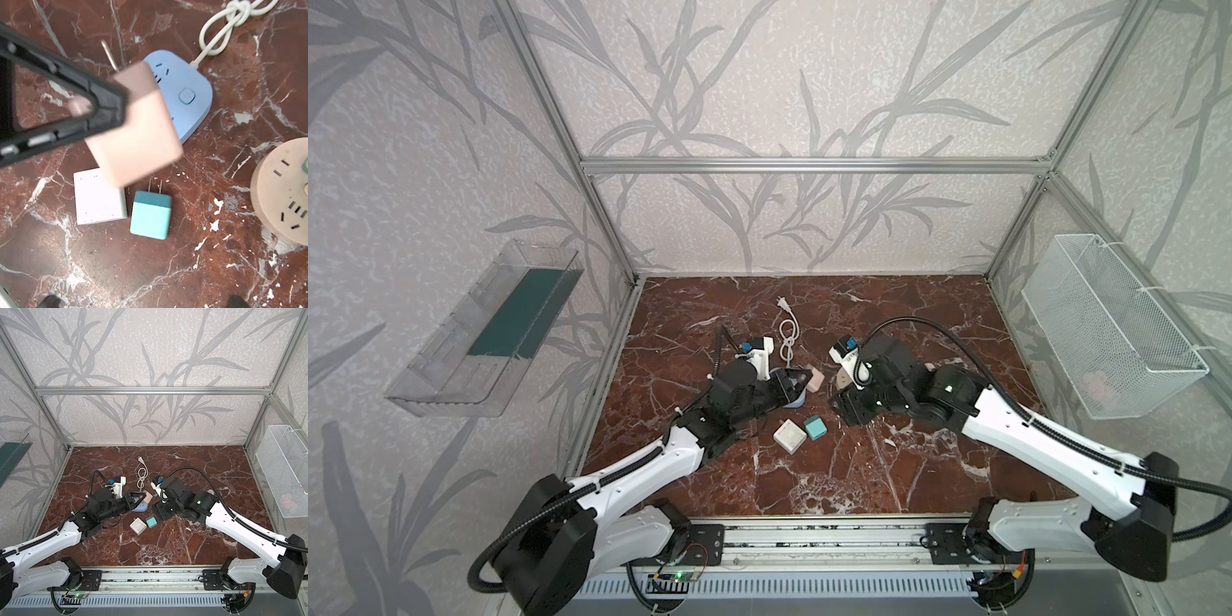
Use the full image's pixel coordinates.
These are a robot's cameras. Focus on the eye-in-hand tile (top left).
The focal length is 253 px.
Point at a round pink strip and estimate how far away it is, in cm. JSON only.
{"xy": [291, 192], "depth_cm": 24.9}
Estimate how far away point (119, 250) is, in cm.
29.9
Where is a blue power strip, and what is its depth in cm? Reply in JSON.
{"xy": [182, 92], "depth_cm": 28.9}
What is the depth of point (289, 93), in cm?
29.7
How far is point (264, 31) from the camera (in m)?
0.318
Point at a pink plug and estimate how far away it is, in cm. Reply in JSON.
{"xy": [136, 131], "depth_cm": 11.6}
